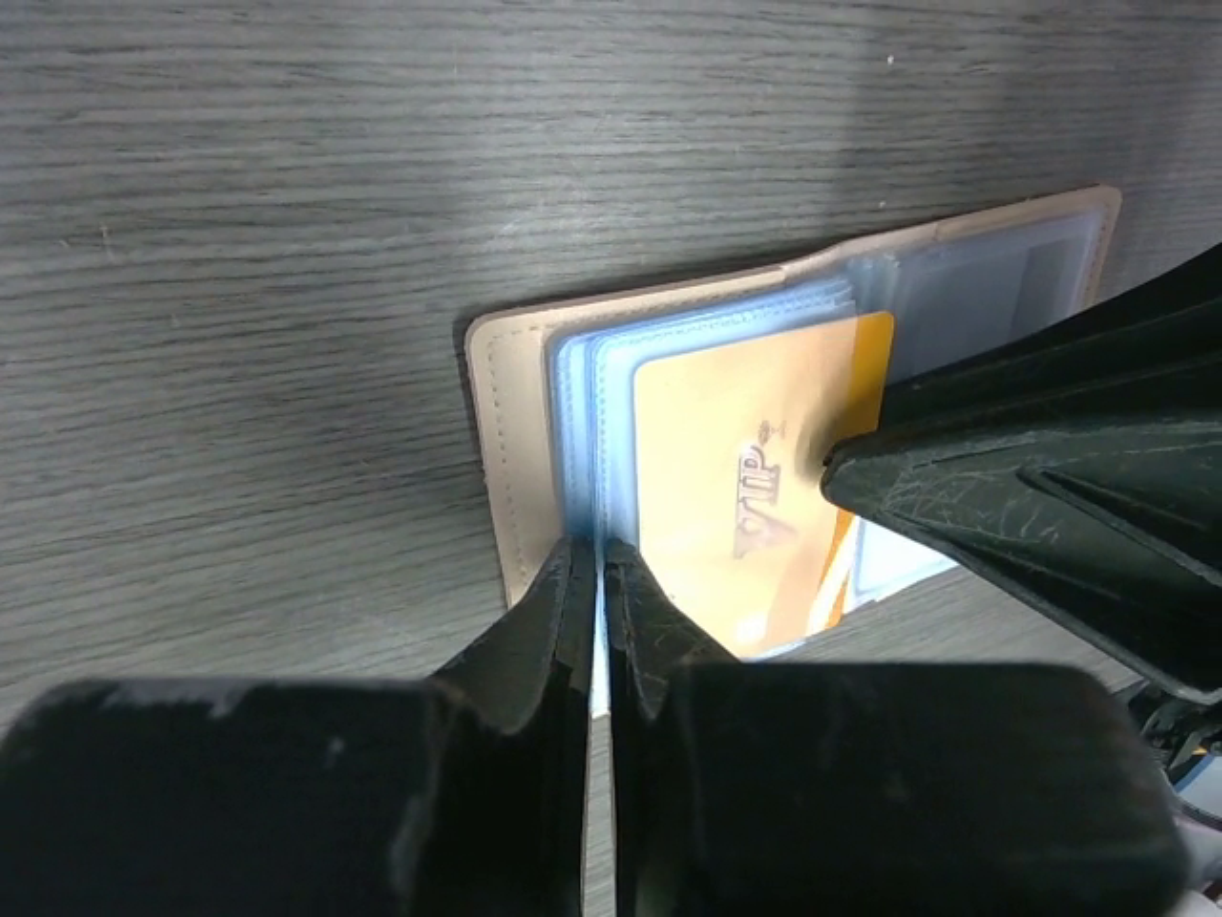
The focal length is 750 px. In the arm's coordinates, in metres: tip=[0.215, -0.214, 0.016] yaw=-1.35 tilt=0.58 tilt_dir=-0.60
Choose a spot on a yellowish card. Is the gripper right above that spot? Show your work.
Yellowish card: at (745, 543)
Spot straight below the gripper: (582, 537)
Gap right in the picture ≈ 0.035 m
Gap up in the picture ≈ -0.006 m
Picture right, in the arm's axes = (cos(yaw), sin(yaw)) = (cos(-1.35), sin(-1.35)) = (0.219, -0.976)
Picture up, in the arm's axes = (-sin(yaw), cos(yaw)) = (0.976, 0.219)
Move = gap right × picture right + gap up × picture up = 0.035 × (0.219, -0.976) + (-0.006) × (0.976, 0.219) = (0.002, -0.035) m
Goal = tip + move = (0.215, -0.214) + (0.002, -0.035) = (0.217, -0.249) m
Length of the move = √(0.002² + (-0.035)²) = 0.035 m
Lined up (within 0.02 m)? 0.035 ≥ 0.02, so no
